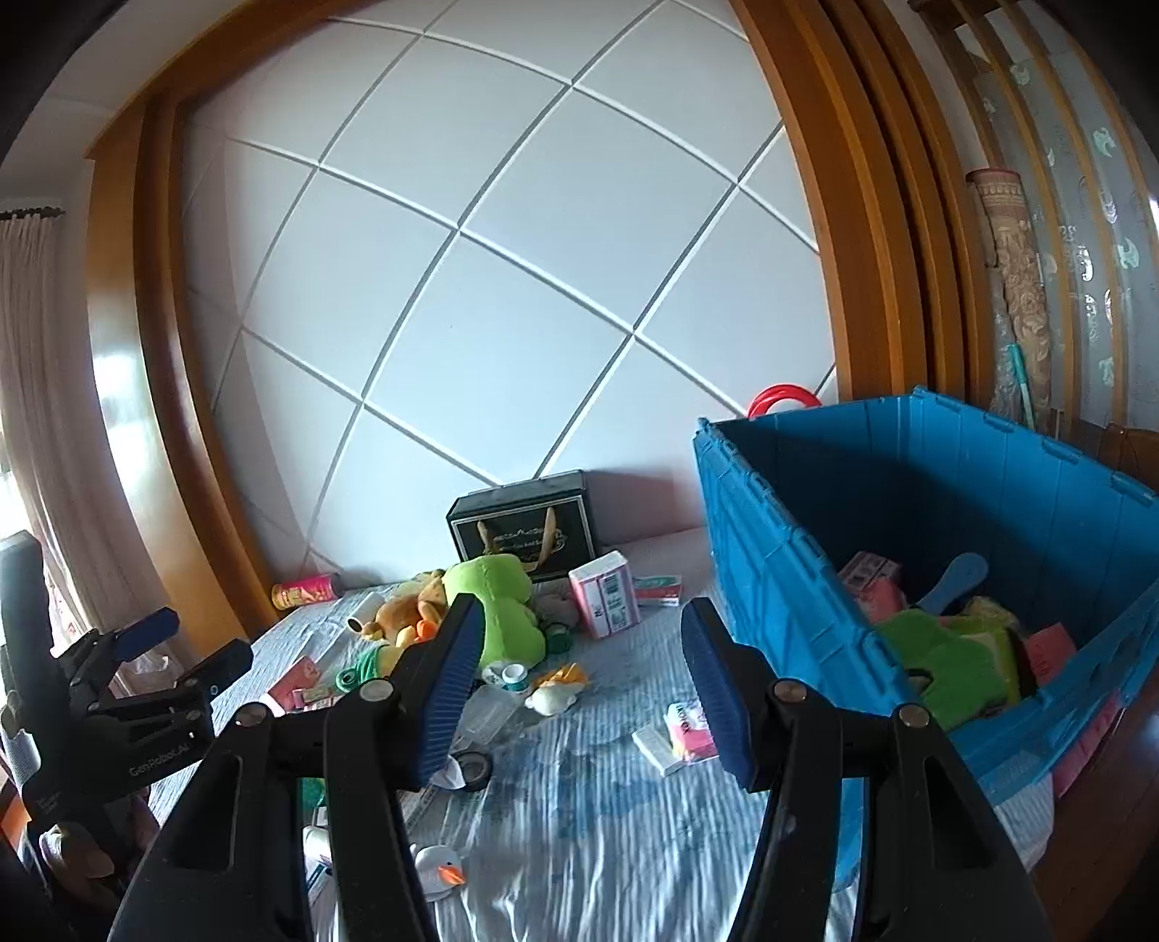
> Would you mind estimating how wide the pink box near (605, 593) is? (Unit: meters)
0.094 meters
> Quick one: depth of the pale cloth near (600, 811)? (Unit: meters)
0.397 meters
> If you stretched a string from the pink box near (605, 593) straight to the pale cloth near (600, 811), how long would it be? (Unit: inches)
13.2 inches
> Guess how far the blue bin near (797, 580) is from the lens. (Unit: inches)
10.2 inches
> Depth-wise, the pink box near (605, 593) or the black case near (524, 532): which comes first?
the pink box
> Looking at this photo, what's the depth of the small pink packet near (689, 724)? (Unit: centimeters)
44.4 centimeters
